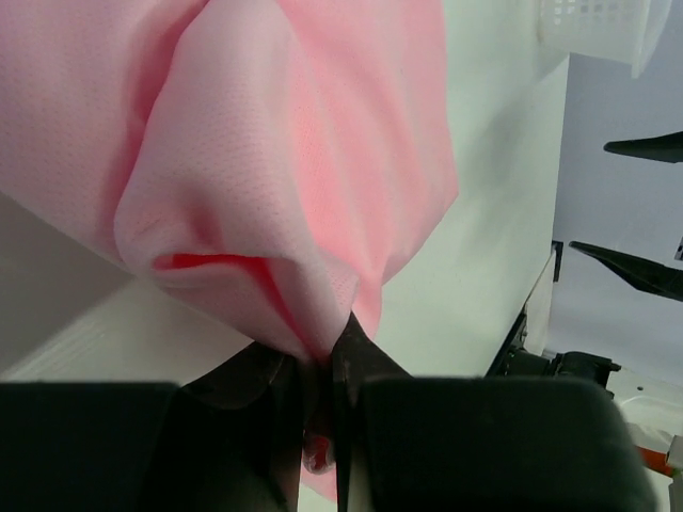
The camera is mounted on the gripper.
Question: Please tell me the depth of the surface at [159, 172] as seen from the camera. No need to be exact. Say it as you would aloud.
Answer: eighty-five millimetres

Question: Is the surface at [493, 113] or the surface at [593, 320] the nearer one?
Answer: the surface at [493, 113]

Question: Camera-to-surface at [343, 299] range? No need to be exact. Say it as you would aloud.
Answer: one hundred twelve millimetres

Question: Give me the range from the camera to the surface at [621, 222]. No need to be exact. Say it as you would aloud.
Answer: seven hundred thirty-eight millimetres

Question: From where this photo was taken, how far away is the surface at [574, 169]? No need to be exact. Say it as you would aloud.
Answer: seven hundred thirty-three millimetres

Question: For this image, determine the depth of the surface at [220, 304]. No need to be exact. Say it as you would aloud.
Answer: ninety-five millimetres

